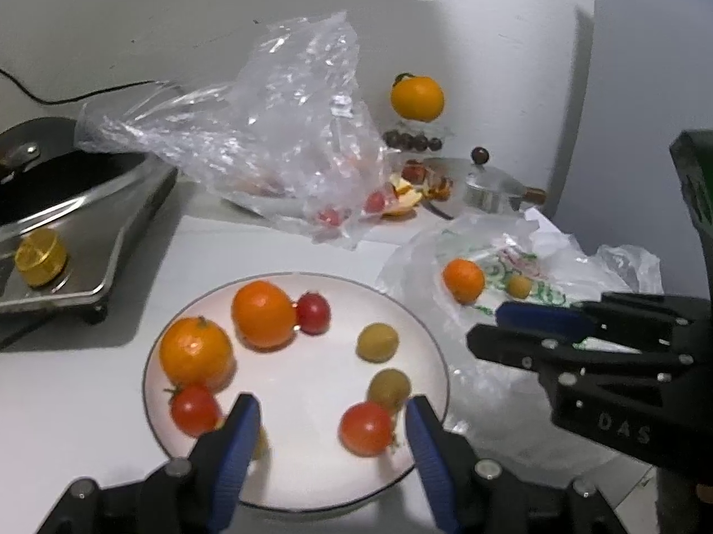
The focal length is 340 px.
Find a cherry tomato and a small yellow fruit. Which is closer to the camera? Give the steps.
Cherry tomato: at (314, 313), depth ≈ 23.5 cm
Small yellow fruit: at (389, 388), depth ≈ 18.5 cm
Comparison: 18.5 < 23.5
Answer: small yellow fruit
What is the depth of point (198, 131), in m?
0.37
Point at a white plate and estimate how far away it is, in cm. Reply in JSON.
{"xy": [316, 370], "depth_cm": 22.1}
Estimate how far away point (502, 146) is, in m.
0.71
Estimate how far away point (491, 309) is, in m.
0.30
